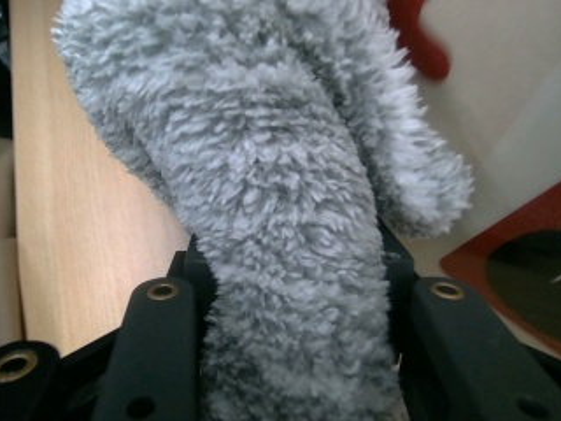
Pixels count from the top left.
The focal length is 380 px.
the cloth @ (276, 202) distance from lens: 2.9 inches
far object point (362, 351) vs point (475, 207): Point (475, 207)
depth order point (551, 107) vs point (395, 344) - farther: Point (551, 107)
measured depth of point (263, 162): 2.8 inches
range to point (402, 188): 3.3 inches
